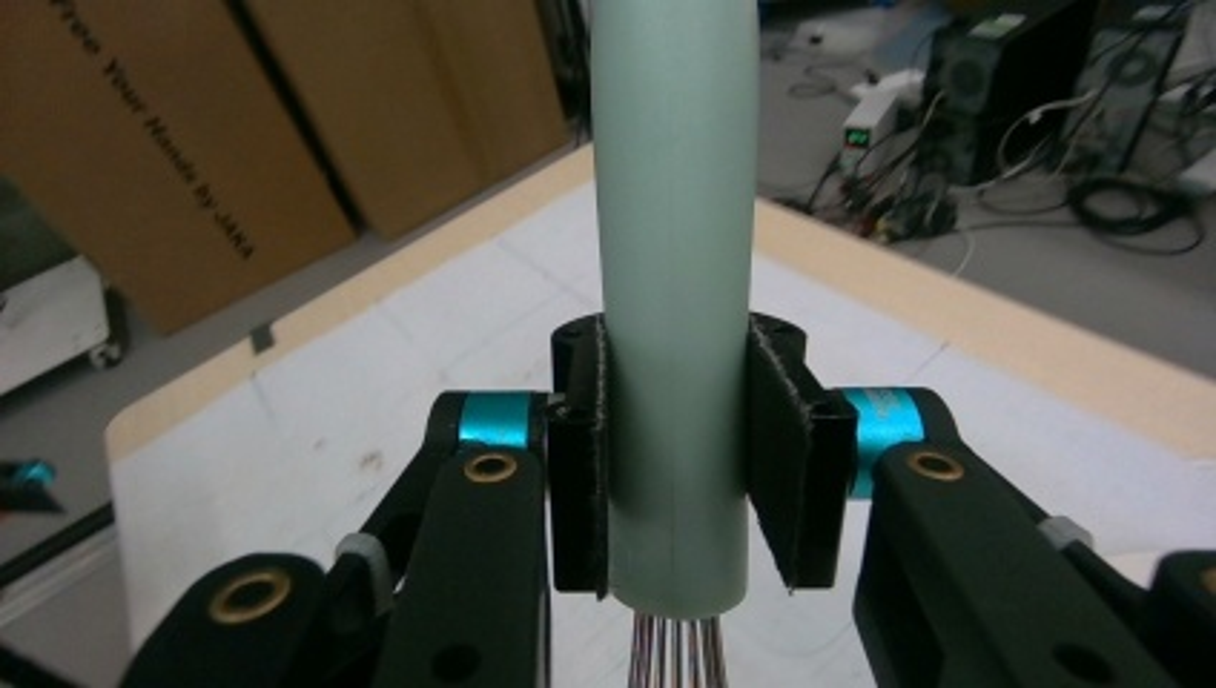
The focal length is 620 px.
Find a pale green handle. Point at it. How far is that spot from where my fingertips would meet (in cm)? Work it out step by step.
Where the fingertips would meet: pixel (656, 390), depth: about 11.2 cm
Pale green handle: pixel (672, 47), depth: about 8.2 cm
Forward = object depth - fingertip depth = 8.2 - 11.2 = -3.0 cm
Right of the fingertips: about 0.0 cm
Down from the fingertips: about -4.7 cm
Distance = sqrt(forward^2 + right^2 + down^2) = sqrt((-3.0)^2 + 0.0^2 + (-4.7)^2) = 5.6 cm
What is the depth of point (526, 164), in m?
2.159
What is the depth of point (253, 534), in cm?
41.7
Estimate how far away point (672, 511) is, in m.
0.098
